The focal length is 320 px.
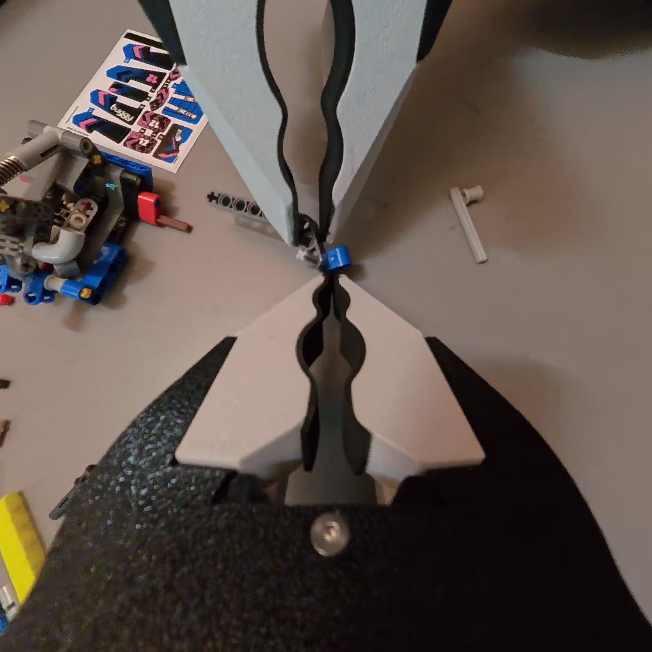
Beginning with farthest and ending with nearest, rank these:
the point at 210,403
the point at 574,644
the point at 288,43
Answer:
the point at 288,43, the point at 210,403, the point at 574,644

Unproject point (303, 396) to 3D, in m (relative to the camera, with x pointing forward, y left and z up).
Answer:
(0.079, 0.005, -0.017)

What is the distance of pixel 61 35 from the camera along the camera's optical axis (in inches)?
7.98

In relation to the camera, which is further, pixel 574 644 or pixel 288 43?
pixel 288 43

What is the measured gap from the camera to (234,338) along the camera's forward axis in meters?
0.10

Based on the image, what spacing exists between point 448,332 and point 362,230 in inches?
2.50

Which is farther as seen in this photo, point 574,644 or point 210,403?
point 210,403

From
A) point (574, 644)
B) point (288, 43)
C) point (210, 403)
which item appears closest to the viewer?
point (574, 644)

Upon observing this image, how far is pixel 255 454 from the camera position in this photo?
67 millimetres

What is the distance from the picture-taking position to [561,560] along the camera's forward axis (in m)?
0.05

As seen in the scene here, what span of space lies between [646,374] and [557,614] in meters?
0.14

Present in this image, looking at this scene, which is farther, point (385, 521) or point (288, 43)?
point (288, 43)

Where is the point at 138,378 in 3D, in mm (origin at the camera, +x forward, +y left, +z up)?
(154, 87, -24)

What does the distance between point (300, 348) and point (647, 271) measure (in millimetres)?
160

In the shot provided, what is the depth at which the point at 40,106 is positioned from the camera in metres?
0.19

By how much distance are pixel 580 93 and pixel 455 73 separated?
0.06 metres

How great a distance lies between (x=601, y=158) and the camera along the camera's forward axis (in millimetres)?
151

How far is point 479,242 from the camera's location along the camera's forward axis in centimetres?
14.5

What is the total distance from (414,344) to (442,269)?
7.0 centimetres

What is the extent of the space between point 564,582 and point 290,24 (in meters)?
0.27

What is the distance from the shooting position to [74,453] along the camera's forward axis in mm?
149

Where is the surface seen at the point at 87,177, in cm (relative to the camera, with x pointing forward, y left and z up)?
(14.6, 10.8, 6.8)

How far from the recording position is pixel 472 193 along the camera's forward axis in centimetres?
14.8
